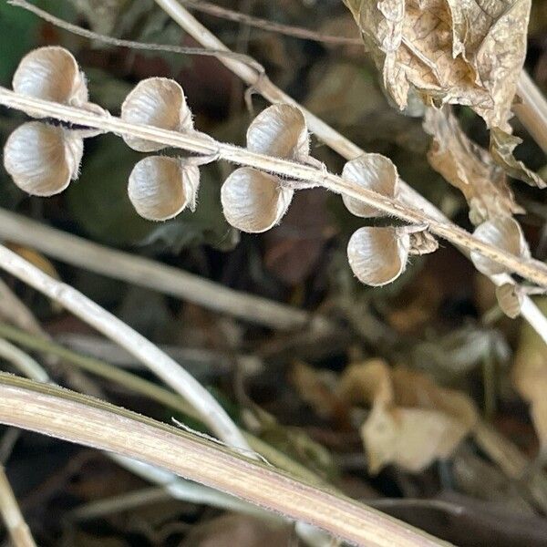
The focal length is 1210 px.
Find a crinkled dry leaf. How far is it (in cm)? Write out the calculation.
Location: (407, 416)
Endpoints: (341, 379), (458, 443)
Size in pixels = sqrt((458 - 341)^2 + (443 - 379)^2) = 133 px
Real size ≈ 2.0 cm
Depth = focal length * real size / size in pixels = 1210 * 2.0 / 133 = 18.2 cm
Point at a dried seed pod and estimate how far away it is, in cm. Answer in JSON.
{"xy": [51, 77], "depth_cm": 11.7}
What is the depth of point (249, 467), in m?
0.128
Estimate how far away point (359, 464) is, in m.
0.192
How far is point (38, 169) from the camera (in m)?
0.119
